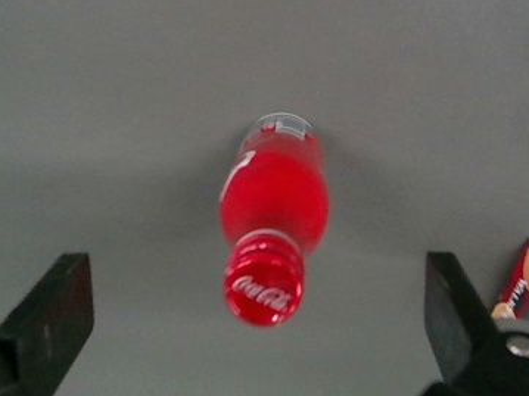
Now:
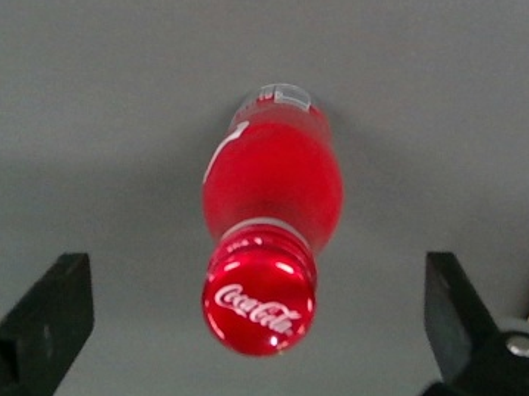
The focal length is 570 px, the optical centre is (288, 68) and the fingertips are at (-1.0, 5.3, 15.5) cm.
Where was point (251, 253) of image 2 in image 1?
[258, 255]
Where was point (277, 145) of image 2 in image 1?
[278, 171]
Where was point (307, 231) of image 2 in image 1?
[299, 238]
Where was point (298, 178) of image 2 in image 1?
[292, 198]
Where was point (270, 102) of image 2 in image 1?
[272, 132]
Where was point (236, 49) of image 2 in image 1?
[243, 84]
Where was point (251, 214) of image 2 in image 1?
[258, 226]
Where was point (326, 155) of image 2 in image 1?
[316, 177]
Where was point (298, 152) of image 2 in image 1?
[294, 176]
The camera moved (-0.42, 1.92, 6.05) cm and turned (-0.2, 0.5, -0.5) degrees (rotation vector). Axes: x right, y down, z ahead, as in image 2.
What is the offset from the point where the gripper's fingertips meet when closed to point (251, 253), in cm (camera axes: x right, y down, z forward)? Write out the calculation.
In image 1: (258, 255)
Lens distortion: small
With the camera's turn undone = (258, 255) rotated by (0.2, -0.5, 0.5) degrees = (251, 253)
Disparity in x = 251 - 251 = 0 px, too small to triangulate
Estimated depth ≈ 14.5 cm
Right of the camera = (x - centre x) * depth / focal length = (251 - 288) * 14.5 / 570 = -0.9 cm
Down from the camera = (y - centre y) * depth / focal length = (253 - 68) * 14.5 / 570 = 4.7 cm
Offset = (right, down, depth) - fingertips = (-0.9, 4.7, 14.5) - (-1.0, 5.3, 15.5) = (0.1, -0.6, -1.0) cm
Between the fingers? yes
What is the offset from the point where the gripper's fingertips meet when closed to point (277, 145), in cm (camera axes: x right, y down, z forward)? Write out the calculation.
In image 1: (278, 171)
Lens distortion: small
With the camera's turn undone = (278, 171) rotated by (0.2, -0.5, 0.5) degrees = (272, 169)
Disparity in y = 169 - 145 = 24 px
Pixels from centre = 169 - 68 = 101 px
Depth = (focal length * move down - pixels from centre * move ahead) / disparity = (570 * 1.92 - 101 * 6.05) / 24 = (1094.4 - 611.05) / 24 = 483.35 / 24 = 20.1 cm
Right of the camera = (x - centre x) * depth / focal length = (277 - 288) * 20.1 / 570 = -0.4 cm
Down from the camera = (y - centre y) * depth / focal length = (145 - 68) * 20.1 / 570 = 2.7 cm
Offset = (right, down, depth) - fingertips = (-0.4, 2.7, 20.1) - (-1.0, 5.3, 15.5) = (0.6, -2.6, 4.6) cm
Between the fingers? no
